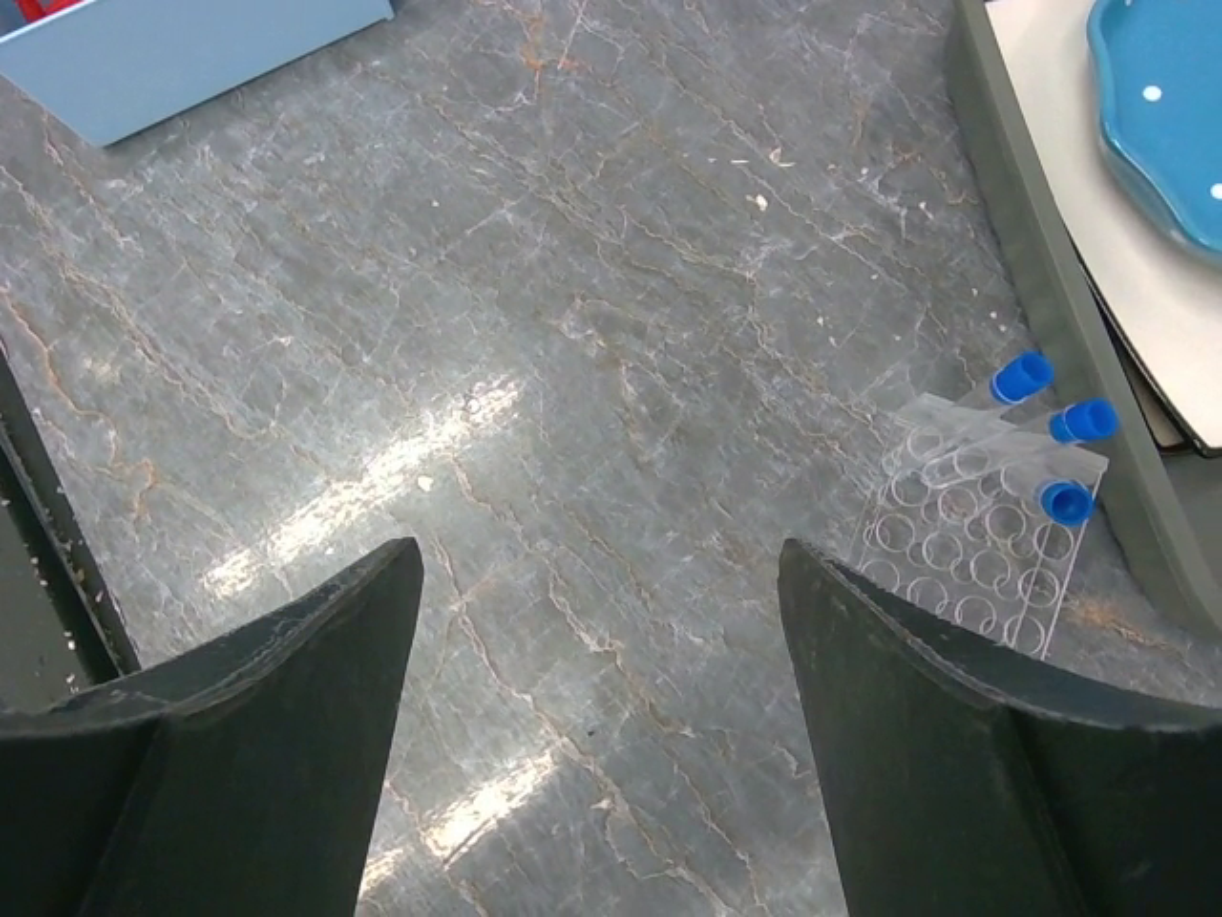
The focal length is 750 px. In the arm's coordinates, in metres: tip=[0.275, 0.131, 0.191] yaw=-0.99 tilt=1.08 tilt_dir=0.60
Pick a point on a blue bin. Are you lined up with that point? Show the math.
Blue bin: at (111, 67)
Spot straight below the gripper: (617, 595)
Offset right in the image ≈ -0.224 m
Offset up in the image ≈ 0.236 m
Image right, in the arm's axes = (cos(yaw), sin(yaw)) = (cos(-0.99), sin(-0.99)) = (0.549, -0.836)
Image up, in the arm's axes = (-sin(yaw), cos(yaw)) = (0.836, 0.549)
Move = offset right × image right + offset up × image up = -0.224 × (0.549, -0.836) + 0.236 × (0.836, 0.549) = (0.074, 0.317) m
New position = tip + move = (0.275, 0.131) + (0.074, 0.317) = (0.349, 0.448) m
Length of the move = √(0.074² + 0.317²) = 0.326 m
Lined up (within 0.02 m)? 0.326 ≥ 0.02, so no
